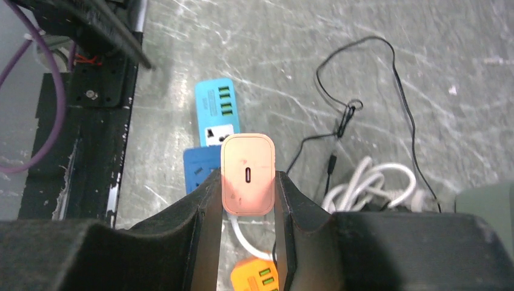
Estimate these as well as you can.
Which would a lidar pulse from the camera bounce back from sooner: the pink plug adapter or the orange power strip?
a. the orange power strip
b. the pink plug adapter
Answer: b
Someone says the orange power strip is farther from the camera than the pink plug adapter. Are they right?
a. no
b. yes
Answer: b
